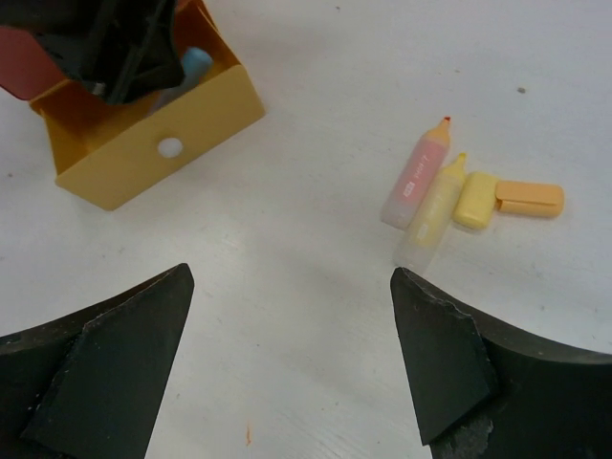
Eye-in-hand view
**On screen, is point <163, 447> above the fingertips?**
no

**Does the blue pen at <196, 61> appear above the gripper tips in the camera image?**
yes

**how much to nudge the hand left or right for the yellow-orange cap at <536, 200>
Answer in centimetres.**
16.5 centimetres right

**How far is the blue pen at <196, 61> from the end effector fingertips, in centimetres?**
roughly 25.4 centimetres

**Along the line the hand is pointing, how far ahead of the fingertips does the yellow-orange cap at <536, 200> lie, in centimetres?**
roughly 10.0 centimetres

